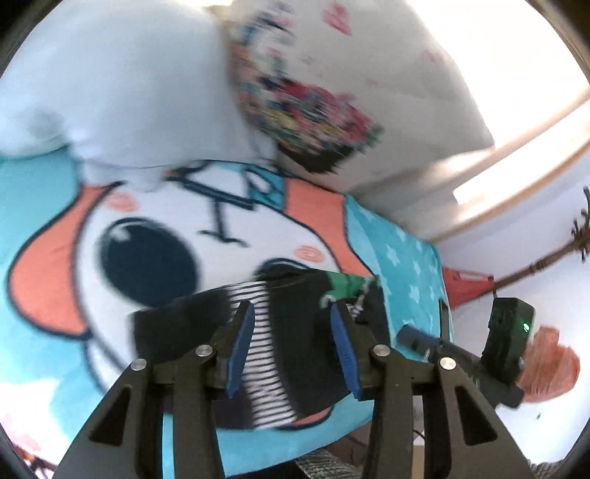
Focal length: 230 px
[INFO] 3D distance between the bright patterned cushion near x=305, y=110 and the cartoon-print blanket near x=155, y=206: 18.5 cm
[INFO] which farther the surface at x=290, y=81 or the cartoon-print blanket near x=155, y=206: The cartoon-print blanket near x=155, y=206
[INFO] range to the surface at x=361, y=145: 23.8 cm
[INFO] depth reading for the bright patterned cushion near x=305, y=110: 20.2 cm
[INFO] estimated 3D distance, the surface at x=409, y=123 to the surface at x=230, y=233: 23.4 cm
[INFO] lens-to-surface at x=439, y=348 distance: 23.3 cm
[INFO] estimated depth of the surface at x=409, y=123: 19.4 cm
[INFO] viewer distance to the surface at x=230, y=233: 25.0 cm
